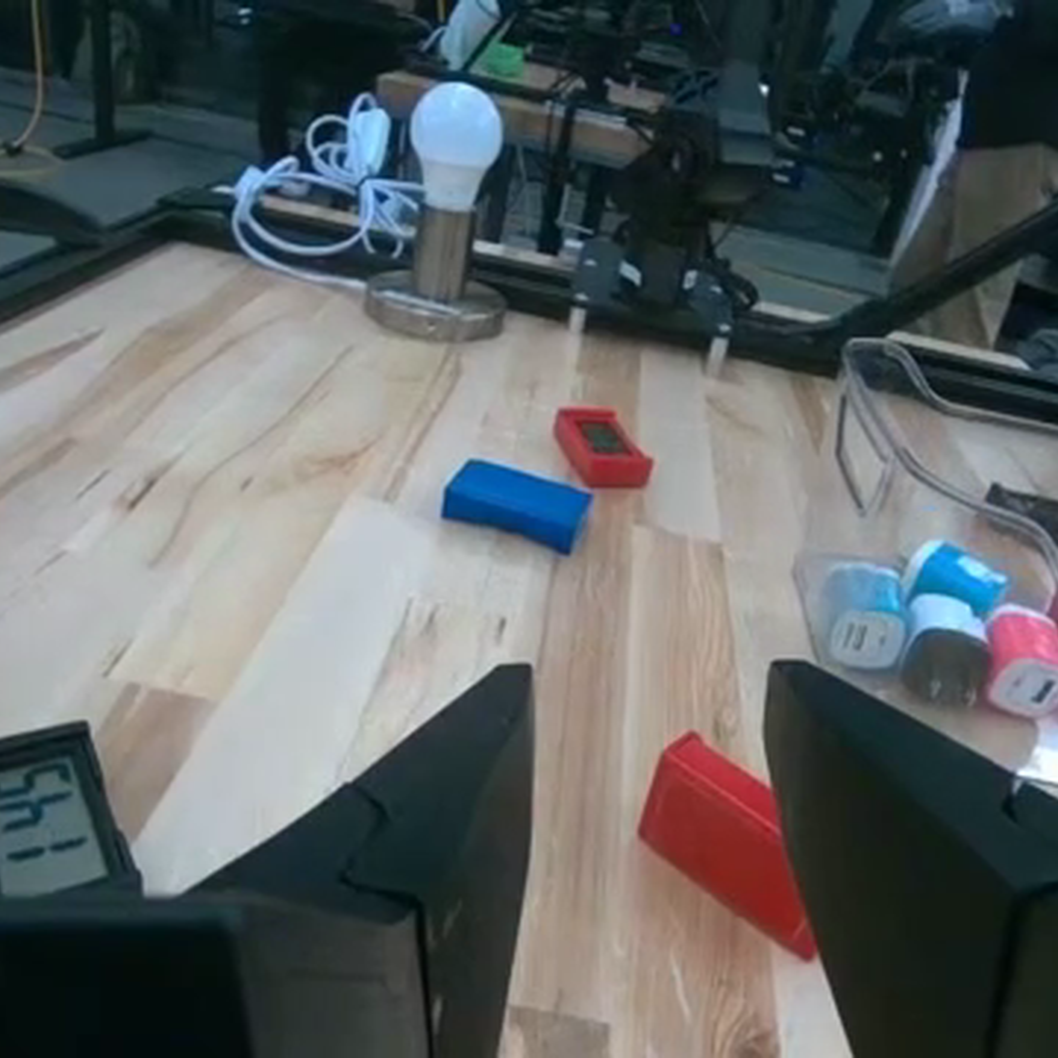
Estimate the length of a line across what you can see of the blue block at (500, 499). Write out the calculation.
True size ≈ 6.2 cm
Edge pixels: (450, 485), (580, 522)
Size in the image = √((580 − 450)² + (522 − 485)²) = 135 px
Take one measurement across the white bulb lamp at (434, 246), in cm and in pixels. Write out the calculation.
True size ≈ 15.8 cm
Edge pixels: (434, 86), (434, 339)
Size in the image = 339 − 86 = 253 px
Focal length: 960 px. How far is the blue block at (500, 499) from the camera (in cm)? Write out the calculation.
Distance from the camera = focal length × true size / size in the image = 960 × 6.2 / 135 = 44.1 cm
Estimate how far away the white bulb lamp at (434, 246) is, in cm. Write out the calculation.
Distance from the camera = focal length × true size / size in the image = 960 × 15.8 / 253 = 60.0 cm
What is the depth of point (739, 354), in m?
0.733
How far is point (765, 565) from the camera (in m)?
0.458
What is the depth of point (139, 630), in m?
0.330
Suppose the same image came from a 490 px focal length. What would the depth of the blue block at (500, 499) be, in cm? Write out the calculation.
Distance from the camera = focal length × true size / size in the image = 490 × 6.2 / 135 = 22.5 cm
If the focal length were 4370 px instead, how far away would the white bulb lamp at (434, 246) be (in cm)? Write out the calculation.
Distance from the camera = focal length × true size / size in the image = 4370 × 15.8 / 253 = 272.9 cm
